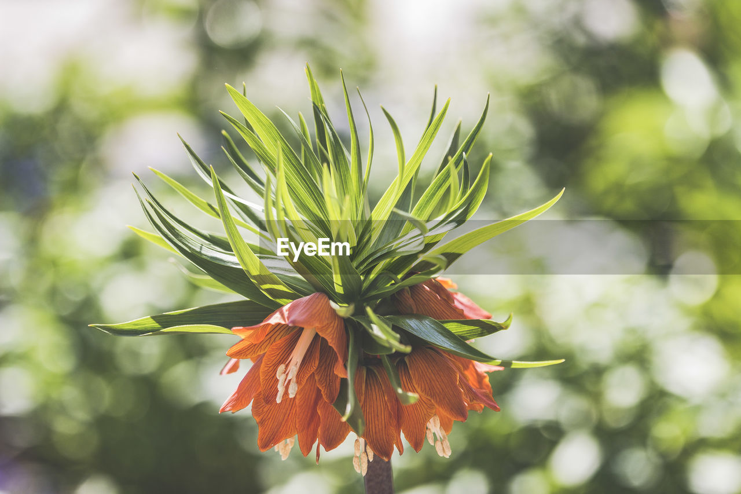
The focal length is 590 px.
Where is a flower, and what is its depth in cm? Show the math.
Position in the image: (336, 282)
Opposite edges: (228, 89), (447, 452)
Apparent span = sqrt((447 - 228)^2 + (452 - 89)^2) = 424 px
Actual span ≈ 19.5 cm
Distance = focal length * actual span / apparent span = 590 * 19.5 / 424 = 27.1 cm
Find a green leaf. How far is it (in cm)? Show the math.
Position in the image: (193, 319)
Opposite edges: (92, 327), (272, 311)
Apparent span = sqrt((272 - 92)^2 + (327 - 311)^2) = 181 px
Actual span ≈ 8.6 cm
Distance = focal length * actual span / apparent span = 590 * 8.6 / 181 = 28.0 cm
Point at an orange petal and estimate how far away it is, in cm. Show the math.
Position in the image: (380, 413)
Opposite edges: (373, 366), (384, 459)
Apparent span = sqrt((384 - 373)^2 + (459 - 366)^2) = 94 px
Actual span ≈ 4.1 cm
Distance = focal length * actual span / apparent span = 590 * 4.1 / 94 = 25.7 cm
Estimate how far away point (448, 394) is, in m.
0.26
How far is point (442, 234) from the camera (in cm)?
26.4
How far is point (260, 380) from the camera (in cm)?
27.4
